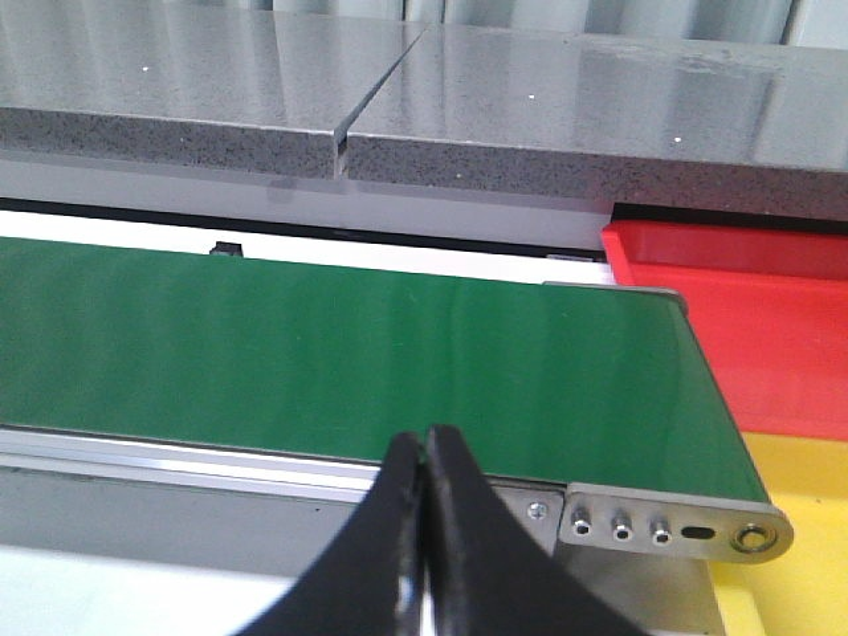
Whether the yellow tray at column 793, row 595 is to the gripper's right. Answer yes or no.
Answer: yes
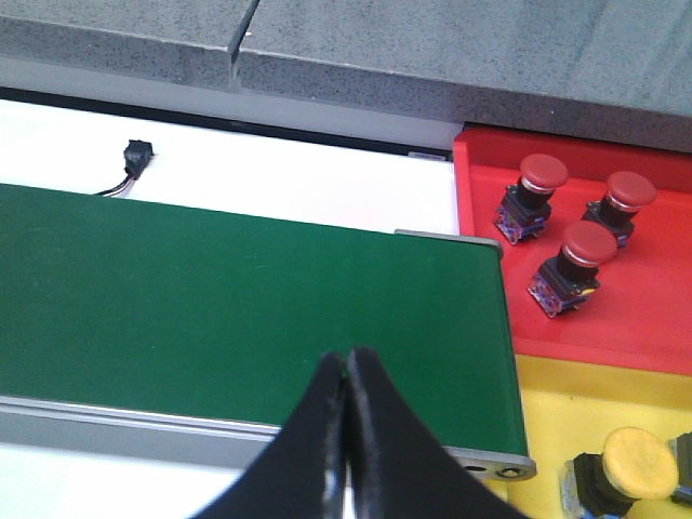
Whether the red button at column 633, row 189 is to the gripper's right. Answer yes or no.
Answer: yes
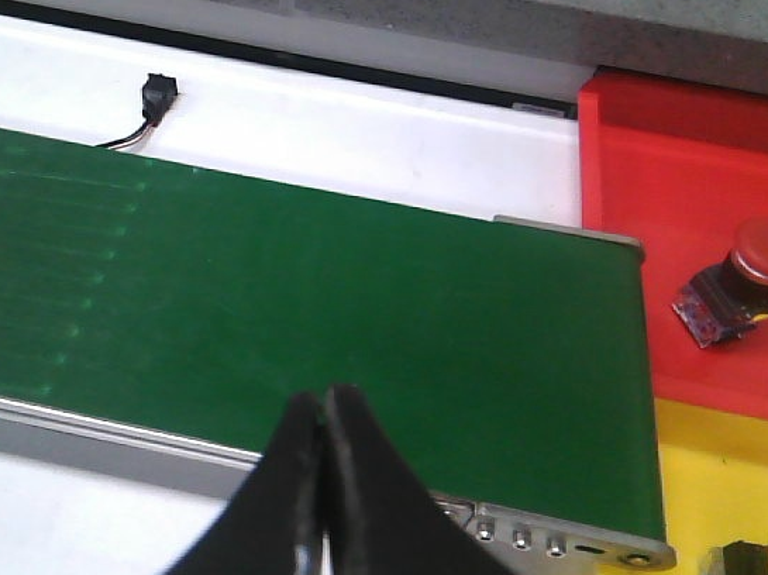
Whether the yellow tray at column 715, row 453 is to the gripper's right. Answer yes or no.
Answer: yes
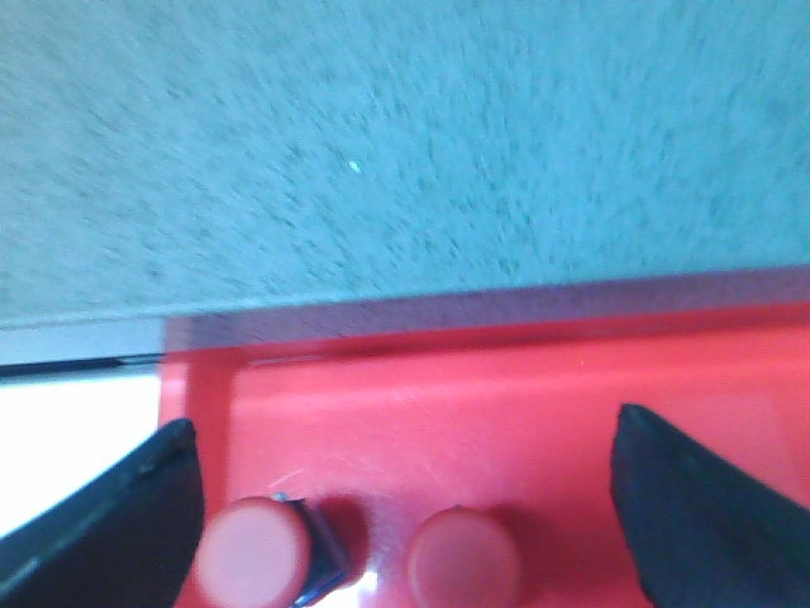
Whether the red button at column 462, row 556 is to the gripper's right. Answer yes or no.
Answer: yes
